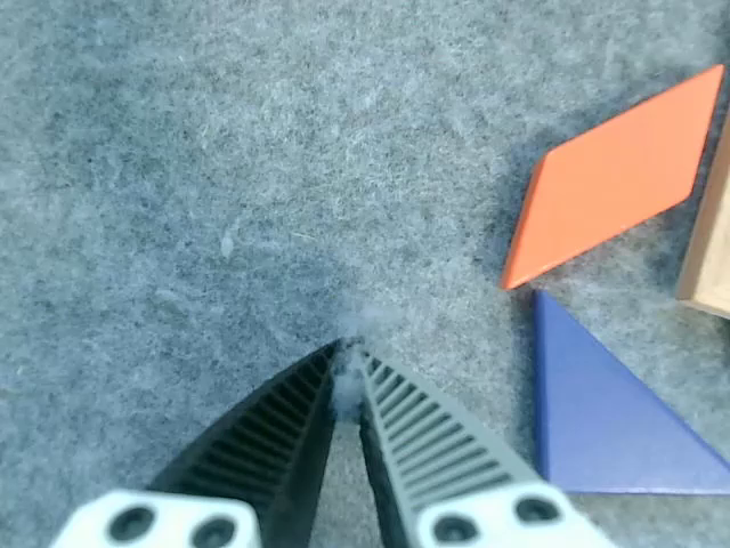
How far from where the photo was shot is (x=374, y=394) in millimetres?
107

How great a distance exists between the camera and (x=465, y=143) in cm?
13.4

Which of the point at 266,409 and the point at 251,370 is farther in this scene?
the point at 251,370

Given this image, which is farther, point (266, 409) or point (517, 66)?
point (517, 66)

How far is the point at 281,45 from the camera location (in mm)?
140

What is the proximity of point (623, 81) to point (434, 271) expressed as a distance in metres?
0.068

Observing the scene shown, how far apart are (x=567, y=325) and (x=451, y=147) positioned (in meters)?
0.053

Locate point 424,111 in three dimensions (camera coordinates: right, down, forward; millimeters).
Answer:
(16, -43, 135)

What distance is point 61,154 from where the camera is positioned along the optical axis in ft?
0.463

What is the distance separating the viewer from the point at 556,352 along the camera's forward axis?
12.0 cm

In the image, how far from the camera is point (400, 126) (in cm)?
13.6

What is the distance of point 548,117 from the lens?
0.133 m

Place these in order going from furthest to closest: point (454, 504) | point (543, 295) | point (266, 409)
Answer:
point (543, 295) → point (266, 409) → point (454, 504)

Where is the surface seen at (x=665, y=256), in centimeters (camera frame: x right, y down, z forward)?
(7.5, -0.4, 12.8)

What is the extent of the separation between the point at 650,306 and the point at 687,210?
2.6 cm

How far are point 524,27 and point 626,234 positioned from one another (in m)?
0.060

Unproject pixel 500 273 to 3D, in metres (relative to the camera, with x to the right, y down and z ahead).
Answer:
(0.034, 0.000, 0.131)

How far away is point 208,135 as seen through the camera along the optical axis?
13.9cm

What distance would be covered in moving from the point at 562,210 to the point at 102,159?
12.0 cm

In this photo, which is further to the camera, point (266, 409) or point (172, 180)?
point (172, 180)

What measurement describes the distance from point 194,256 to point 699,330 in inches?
5.07

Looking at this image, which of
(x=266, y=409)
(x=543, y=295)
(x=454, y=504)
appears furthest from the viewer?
(x=543, y=295)

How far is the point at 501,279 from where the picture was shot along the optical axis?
0.429 ft
